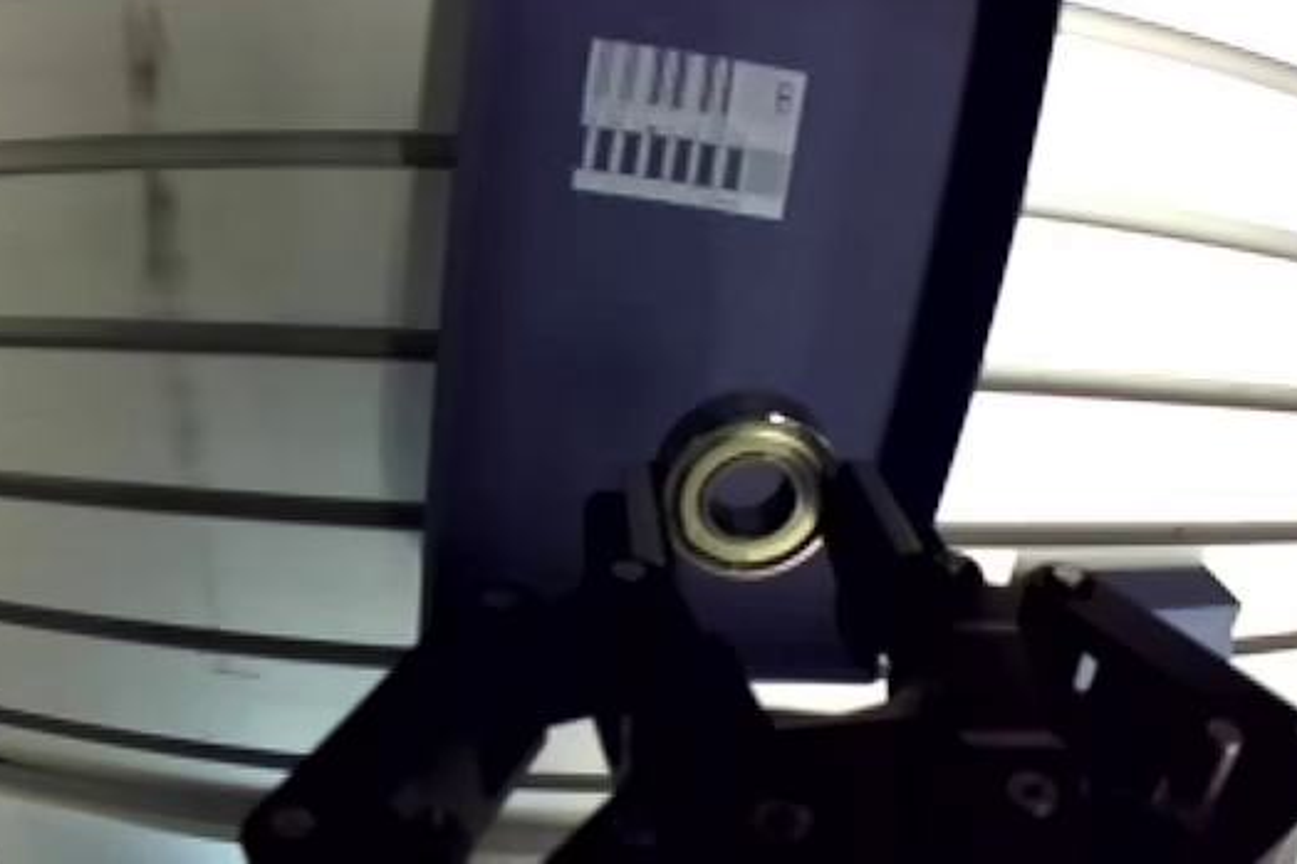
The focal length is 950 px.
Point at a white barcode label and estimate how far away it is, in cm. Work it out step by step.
Location: (689, 127)
Edge pixels: (581, 112), (794, 145)
Size in the image = √((794 − 581)² + (145 − 112)²) = 216 px
Actual size ≈ 5.0 cm
Distance = focal length × actual size / size in the image = 950 × 5.0 / 216 = 22.0 cm
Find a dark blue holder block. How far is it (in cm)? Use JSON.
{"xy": [726, 256], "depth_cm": 22.4}
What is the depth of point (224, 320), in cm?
23.7
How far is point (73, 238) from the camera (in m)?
0.225
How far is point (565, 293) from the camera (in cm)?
22.7
